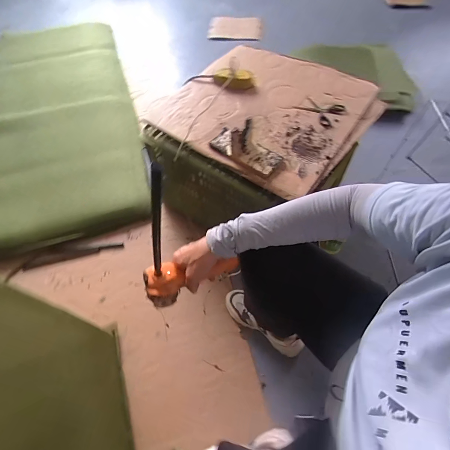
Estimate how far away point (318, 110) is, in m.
0.842
